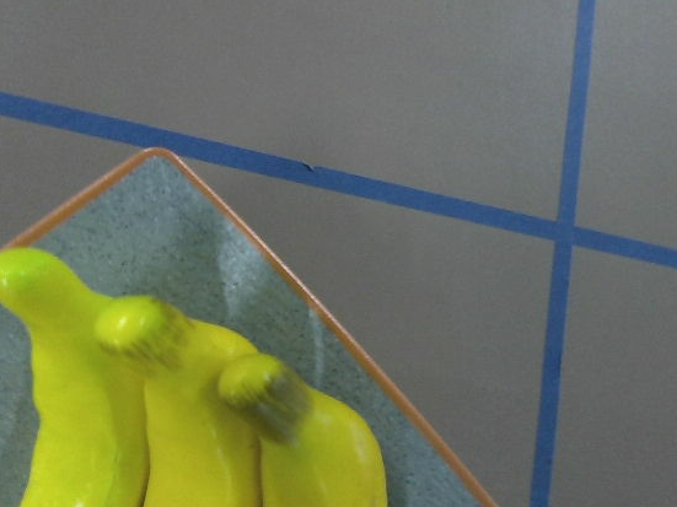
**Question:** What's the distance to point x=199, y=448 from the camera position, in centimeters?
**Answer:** 13.4 centimeters

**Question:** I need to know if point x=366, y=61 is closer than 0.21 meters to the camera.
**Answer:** no

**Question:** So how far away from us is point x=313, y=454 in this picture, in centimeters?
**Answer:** 12.9 centimeters

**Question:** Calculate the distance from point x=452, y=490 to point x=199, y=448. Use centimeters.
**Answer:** 11.5 centimeters

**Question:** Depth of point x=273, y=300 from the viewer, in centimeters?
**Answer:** 20.7 centimeters

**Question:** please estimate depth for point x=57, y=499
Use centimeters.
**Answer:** 13.9 centimeters

